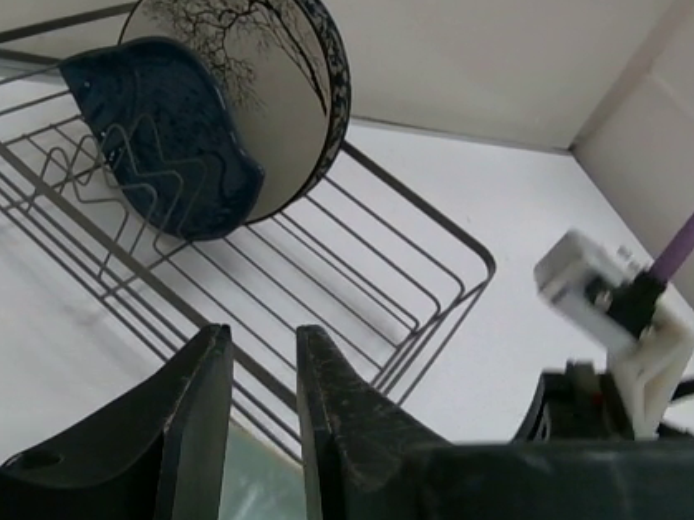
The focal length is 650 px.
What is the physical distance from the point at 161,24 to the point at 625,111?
29.06 inches

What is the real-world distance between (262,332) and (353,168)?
0.28 m

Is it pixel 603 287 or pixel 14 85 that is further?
pixel 14 85

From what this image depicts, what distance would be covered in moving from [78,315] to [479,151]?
24.01 inches

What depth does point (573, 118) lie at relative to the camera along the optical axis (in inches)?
39.70

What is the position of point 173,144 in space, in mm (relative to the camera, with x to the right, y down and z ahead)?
(-134, -89, 489)

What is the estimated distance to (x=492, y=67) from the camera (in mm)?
874

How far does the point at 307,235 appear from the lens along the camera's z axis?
61.9 cm

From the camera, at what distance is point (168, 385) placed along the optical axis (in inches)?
3.97

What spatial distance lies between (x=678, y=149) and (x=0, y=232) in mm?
858

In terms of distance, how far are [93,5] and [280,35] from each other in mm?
254

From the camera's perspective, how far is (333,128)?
48.9 cm

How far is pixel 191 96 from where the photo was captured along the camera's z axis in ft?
1.54

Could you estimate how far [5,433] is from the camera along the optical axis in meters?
0.38

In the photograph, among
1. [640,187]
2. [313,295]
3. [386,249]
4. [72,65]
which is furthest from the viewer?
[640,187]

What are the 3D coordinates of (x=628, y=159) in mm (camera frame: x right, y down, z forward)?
(412, -148, 993)

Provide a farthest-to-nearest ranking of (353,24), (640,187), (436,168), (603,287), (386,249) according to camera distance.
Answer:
(640,187)
(436,168)
(353,24)
(386,249)
(603,287)

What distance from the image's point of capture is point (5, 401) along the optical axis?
388 millimetres

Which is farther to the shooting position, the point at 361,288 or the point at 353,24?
the point at 353,24

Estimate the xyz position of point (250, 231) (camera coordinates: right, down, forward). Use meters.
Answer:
(-0.089, -0.027, 0.589)

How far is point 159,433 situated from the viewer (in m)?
0.08

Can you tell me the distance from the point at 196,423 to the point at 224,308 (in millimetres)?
423

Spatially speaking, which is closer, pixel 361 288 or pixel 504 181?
pixel 361 288
